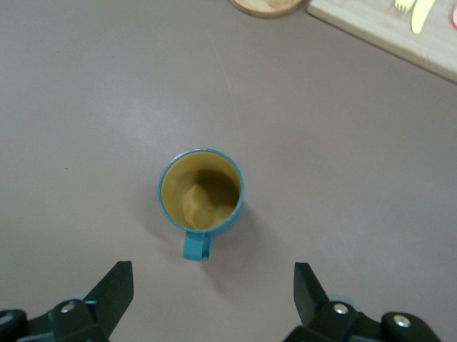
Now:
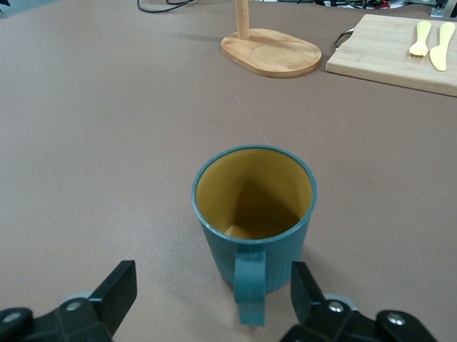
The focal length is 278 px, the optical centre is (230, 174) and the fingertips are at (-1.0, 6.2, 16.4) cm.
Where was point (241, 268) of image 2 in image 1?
[188, 243]
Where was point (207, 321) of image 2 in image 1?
[174, 252]
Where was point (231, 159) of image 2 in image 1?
[188, 156]
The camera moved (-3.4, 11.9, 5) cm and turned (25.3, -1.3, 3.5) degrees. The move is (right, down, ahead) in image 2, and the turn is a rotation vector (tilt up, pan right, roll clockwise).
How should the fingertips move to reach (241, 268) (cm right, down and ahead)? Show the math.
Match in image 1: (188, 243)
Lens distortion: small
With the camera's turn undone = (188, 243) rotated by (-25.3, 1.3, -3.5) degrees = (194, 404)
Parallax in y = 404 - 268 = 136 px
Pixels from centre = 404 - 174 = 230 px
Depth = (focal length * move down - pixels from centre * move ahead) / parallax = (278 * 11.9 - 230 * 5) / 136 = (3308.2 - 1150) / 136 = 2158.2 / 136 = 15.9 cm
Right of the camera = (x - centre x) * depth / focal length = (241 - 230) * 15.9 / 278 = 0.6 cm
Down from the camera = (y - centre y) * depth / focal length = (268 - 174) * 15.9 / 278 = 5.4 cm
Offset = (right, down, depth) - fingertips = (0.6, 5.4, 15.9) - (-1.0, 6.2, 16.4) = (1.6, -0.8, -0.5) cm
Would the fingertips close on that exact spot? yes
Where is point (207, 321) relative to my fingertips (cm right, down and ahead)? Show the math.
Match in image 1: (174, 252)
Lens distortion: small
With the camera's turn undone = (174, 252) rotated by (-25.3, 1.3, -3.5) degrees = (177, 419)
Parallax in y = 419 - 321 = 98 px
Pixels from centre = 419 - 174 = 245 px
Depth = (focal length * move down - pixels from centre * move ahead) / parallax = (278 * 11.9 - 245 * 5) / 98 = (3308.2 - 1225) / 98 = 2083.2 / 98 = 21.3 cm
Right of the camera ≈ -1.8 cm
Down from the camera ≈ 11.5 cm
Offset = (right, down, depth) - fingertips = (-1.8, 11.5, 21.3) - (-1.0, 6.2, 16.4) = (-0.8, 5.3, 4.9) cm
Would the fingertips close on that exact spot? no
